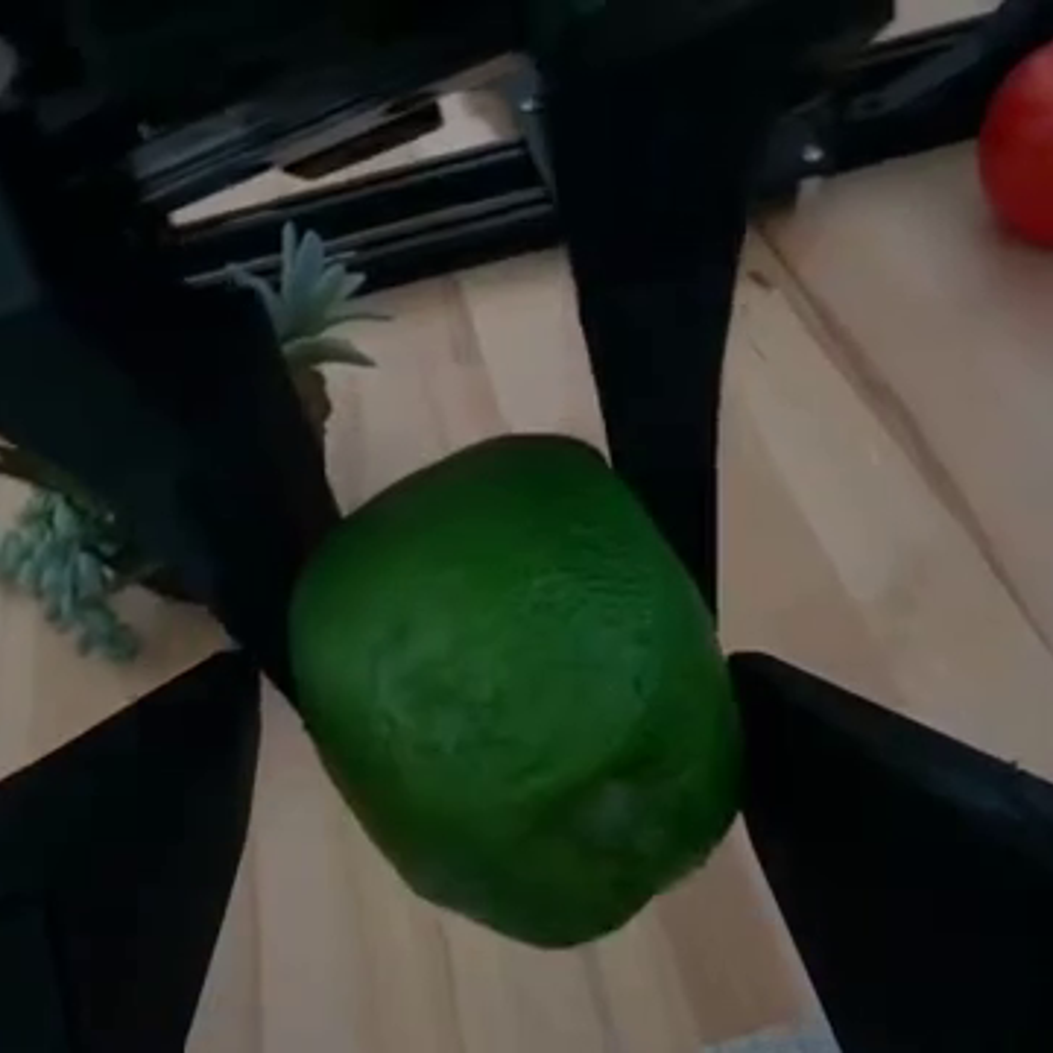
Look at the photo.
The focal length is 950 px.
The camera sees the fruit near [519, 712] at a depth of 89 mm.
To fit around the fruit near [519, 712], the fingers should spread 42 mm.
